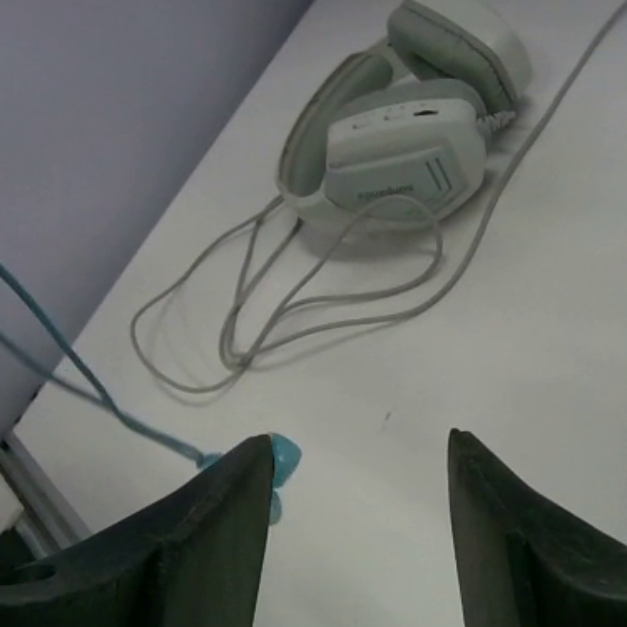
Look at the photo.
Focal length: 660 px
Q1. From the camera, how far is the white-grey headphones at pixel <370, 139>? I need it in centimeters. Just the number.
A1. 40.1

Q2. How far must you still advance to be level with the ear cup at pixel <433, 47>? I need it in centimeters. Just the number.
A2. 34.4

Q3. Lateral shift needed to align the end effector with the ear cup at pixel <433, 47>? I need it in centimeters.
A3. 4.0 to the right

